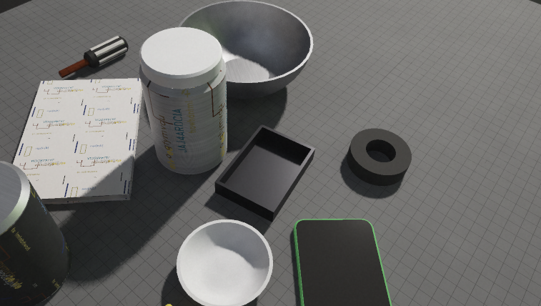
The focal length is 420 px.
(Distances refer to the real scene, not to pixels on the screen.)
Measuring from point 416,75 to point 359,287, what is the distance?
322mm

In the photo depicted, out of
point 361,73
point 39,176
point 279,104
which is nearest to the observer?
point 39,176

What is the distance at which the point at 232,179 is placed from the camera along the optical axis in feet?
1.439

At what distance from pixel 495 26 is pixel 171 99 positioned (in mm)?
549

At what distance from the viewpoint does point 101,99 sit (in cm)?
49.0

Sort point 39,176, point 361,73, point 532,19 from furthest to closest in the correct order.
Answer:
point 532,19
point 361,73
point 39,176

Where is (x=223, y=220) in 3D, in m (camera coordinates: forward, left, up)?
(0.385, 0.043, -0.061)

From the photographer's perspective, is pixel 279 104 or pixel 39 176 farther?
pixel 279 104

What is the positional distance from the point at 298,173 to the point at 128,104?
0.214 meters

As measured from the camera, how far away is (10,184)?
291 millimetres

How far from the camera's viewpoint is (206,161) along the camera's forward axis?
426 millimetres

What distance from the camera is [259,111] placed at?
50.9 cm

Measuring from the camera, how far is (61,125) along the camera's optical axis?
46.0cm

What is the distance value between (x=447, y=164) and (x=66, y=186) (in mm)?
401

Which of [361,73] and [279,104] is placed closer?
[279,104]

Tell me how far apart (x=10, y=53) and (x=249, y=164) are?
36.0 cm

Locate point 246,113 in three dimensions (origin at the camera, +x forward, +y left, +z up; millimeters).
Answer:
(505, 28, 47)

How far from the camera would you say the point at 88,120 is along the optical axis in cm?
46.7

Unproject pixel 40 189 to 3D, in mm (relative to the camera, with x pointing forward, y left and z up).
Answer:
(406, 223, -35)

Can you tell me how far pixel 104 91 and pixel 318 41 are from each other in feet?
0.983

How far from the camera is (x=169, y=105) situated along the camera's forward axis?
361 mm

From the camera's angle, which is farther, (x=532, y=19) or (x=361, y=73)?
(x=532, y=19)

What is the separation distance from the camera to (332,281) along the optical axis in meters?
0.370
